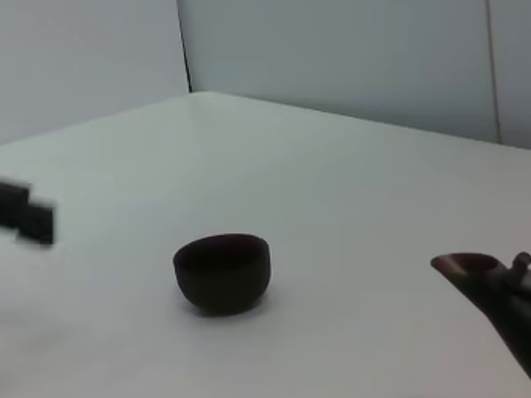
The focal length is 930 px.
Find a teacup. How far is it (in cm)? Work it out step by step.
Location: (223, 272)
Edges: (175, 275), (270, 275)
Apparent size = 270 - 175 = 95 px
Real size ≈ 4.9 cm
Distance = focal length · real size / apparent size = 930 · 4.9 / 95 = 48.0 cm
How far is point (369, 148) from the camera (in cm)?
72.7
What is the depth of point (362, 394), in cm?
38.8
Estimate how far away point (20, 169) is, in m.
0.81
